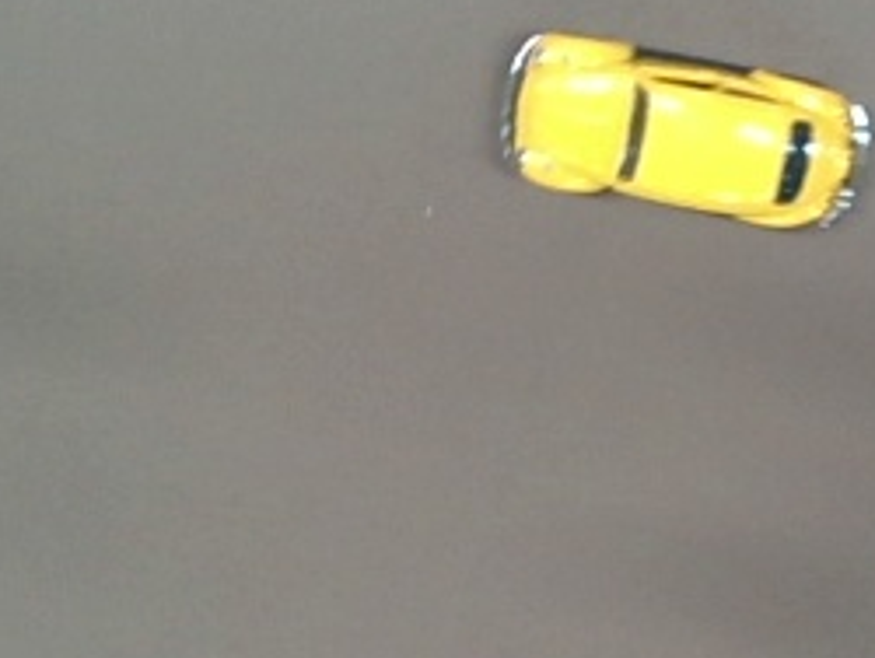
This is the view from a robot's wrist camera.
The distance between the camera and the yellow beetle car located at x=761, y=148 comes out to forty-one centimetres.
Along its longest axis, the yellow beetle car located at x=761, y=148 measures eleven centimetres.
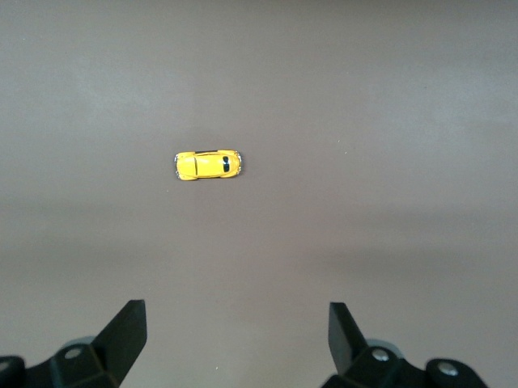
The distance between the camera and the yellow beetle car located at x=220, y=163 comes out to fifty-one centimetres.
